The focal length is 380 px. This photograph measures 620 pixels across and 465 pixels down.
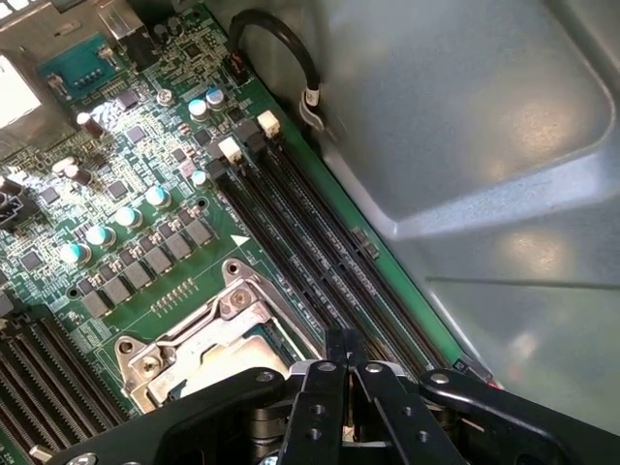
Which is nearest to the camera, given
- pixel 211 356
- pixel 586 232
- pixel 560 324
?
pixel 586 232

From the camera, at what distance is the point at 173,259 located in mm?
167

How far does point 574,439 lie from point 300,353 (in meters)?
0.11

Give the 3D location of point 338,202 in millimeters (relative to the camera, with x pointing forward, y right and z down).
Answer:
(179, 14, -16)

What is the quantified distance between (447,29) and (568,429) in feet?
0.28

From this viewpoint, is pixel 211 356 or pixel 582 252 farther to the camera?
pixel 211 356

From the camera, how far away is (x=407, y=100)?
0.11m

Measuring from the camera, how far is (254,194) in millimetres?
172

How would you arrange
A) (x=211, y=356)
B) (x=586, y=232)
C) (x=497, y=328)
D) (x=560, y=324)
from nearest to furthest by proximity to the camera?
(x=586, y=232) → (x=560, y=324) → (x=497, y=328) → (x=211, y=356)

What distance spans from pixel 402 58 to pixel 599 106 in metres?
0.05

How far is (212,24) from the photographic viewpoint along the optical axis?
18.1cm

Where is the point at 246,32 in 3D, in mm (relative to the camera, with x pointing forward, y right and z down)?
(154, -26, -83)

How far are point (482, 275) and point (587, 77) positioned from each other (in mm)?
73

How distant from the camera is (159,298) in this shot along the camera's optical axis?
165 mm

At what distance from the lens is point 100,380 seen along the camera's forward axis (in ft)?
0.52

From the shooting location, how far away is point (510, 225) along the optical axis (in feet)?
0.31

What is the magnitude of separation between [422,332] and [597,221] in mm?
115

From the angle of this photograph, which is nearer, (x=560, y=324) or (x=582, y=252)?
(x=582, y=252)

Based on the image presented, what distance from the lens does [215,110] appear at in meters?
0.18

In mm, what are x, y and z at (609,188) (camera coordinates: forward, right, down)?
(66, 52, -8)

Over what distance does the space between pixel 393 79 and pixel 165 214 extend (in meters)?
0.11

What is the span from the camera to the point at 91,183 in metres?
0.17
